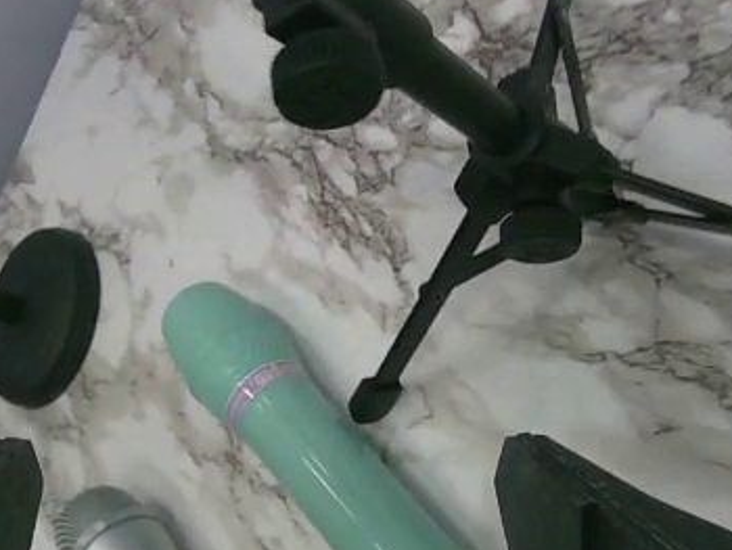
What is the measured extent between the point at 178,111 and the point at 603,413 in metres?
0.293

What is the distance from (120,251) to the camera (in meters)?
0.454

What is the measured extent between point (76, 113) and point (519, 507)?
468 mm

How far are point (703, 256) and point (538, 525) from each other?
0.516 feet

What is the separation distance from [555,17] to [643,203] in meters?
0.064

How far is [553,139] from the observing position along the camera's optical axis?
221mm

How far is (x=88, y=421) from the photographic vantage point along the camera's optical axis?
43.2 cm

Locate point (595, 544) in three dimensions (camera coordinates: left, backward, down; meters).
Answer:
(-0.028, -0.101, 0.033)

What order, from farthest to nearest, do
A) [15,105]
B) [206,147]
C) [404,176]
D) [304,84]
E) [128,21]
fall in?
1. [15,105]
2. [128,21]
3. [206,147]
4. [404,176]
5. [304,84]

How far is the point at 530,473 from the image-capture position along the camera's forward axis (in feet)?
0.426

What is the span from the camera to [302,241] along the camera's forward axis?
366mm

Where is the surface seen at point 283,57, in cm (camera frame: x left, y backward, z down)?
(1.6, -15.7, -4.0)

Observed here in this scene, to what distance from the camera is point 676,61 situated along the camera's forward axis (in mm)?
281

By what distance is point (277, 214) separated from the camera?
0.381 meters

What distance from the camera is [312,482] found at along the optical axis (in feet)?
0.932

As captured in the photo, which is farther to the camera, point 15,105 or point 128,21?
point 15,105

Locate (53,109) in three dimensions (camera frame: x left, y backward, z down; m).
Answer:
(0.211, -0.549, -0.111)

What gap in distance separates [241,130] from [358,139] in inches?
3.16

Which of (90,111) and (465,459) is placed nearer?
(465,459)

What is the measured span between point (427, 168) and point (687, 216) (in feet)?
0.391

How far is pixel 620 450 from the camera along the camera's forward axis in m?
0.255

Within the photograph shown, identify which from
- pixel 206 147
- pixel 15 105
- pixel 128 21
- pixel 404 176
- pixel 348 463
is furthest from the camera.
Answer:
pixel 15 105

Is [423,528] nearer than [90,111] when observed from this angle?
Yes
